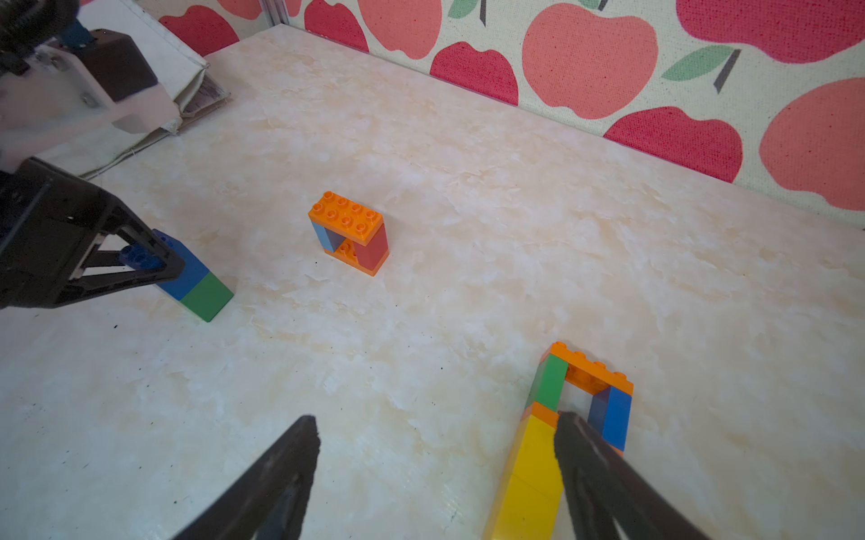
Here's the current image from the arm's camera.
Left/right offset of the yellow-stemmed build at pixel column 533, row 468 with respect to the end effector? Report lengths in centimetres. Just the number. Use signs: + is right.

6.6

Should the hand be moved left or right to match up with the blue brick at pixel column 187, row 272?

left

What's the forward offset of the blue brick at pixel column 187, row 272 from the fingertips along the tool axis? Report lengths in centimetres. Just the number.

14.9

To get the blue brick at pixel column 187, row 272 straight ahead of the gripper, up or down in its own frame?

down

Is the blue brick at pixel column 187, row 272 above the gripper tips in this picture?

yes

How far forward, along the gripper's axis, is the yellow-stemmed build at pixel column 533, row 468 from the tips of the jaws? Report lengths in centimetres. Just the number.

6.2

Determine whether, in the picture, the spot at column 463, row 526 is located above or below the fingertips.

below

